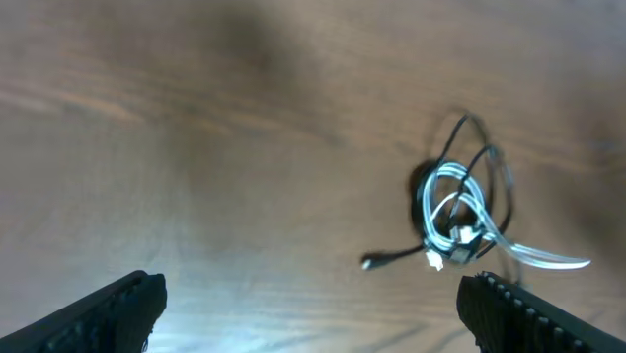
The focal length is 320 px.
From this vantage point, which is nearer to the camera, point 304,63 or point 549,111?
point 304,63

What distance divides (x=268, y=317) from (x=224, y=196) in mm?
115

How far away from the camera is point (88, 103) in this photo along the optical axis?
0.841 ft

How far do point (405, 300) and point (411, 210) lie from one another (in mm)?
93

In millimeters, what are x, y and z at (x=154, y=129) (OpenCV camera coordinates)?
(-134, -40, 270)

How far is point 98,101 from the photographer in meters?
0.259

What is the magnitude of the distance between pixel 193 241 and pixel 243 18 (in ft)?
0.692

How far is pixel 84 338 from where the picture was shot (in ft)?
0.224

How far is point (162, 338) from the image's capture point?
256 millimetres

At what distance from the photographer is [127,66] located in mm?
268

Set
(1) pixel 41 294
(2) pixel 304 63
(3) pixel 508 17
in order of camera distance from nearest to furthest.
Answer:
(1) pixel 41 294 → (2) pixel 304 63 → (3) pixel 508 17

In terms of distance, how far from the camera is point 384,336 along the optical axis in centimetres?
31.8

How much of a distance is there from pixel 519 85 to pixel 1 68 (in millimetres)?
533

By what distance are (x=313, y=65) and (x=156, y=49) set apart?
0.143m

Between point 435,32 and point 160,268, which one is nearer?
point 160,268

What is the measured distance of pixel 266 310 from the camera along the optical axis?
284mm

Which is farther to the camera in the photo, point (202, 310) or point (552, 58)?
point (552, 58)

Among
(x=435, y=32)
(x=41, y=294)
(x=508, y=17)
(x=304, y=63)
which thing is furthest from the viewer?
(x=508, y=17)

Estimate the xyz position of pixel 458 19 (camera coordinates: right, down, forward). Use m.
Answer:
(0.179, -0.193, 0.390)

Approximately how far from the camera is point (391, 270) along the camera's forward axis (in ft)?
1.075

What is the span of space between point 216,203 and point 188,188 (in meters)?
0.027

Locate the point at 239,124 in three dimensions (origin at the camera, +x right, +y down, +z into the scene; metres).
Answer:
(-0.067, -0.048, 0.293)

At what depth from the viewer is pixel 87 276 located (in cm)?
24.5
